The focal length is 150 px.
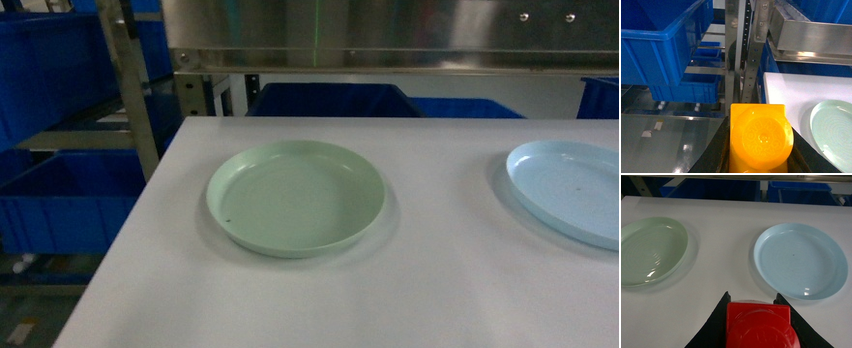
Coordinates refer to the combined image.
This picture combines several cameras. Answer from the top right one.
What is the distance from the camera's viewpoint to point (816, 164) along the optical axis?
0.202ft

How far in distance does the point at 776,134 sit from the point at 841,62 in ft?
1.431

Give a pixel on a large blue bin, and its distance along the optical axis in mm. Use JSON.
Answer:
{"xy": [661, 40], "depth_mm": 330}

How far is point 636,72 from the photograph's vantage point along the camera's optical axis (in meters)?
0.400

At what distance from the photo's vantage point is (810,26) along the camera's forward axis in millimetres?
321

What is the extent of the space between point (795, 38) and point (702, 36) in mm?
521

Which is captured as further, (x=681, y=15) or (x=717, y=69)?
(x=717, y=69)

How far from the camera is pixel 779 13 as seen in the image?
35.8cm

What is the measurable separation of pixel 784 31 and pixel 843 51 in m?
0.167

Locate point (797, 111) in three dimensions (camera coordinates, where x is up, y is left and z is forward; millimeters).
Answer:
(-55, -152, 380)

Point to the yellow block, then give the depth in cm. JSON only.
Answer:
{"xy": [760, 138], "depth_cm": 6.7}

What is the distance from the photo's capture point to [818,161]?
63 mm

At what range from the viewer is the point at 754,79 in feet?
2.146

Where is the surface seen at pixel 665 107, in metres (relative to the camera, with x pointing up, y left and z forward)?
(-0.112, 0.474, 0.925)

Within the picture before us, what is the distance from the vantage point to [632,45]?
346 millimetres

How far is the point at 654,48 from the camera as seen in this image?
0.347 m

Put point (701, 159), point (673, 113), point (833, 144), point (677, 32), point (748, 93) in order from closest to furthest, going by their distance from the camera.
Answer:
1. point (701, 159)
2. point (833, 144)
3. point (677, 32)
4. point (748, 93)
5. point (673, 113)

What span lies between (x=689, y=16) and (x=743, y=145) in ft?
1.717

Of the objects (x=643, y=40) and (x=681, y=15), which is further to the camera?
(x=681, y=15)
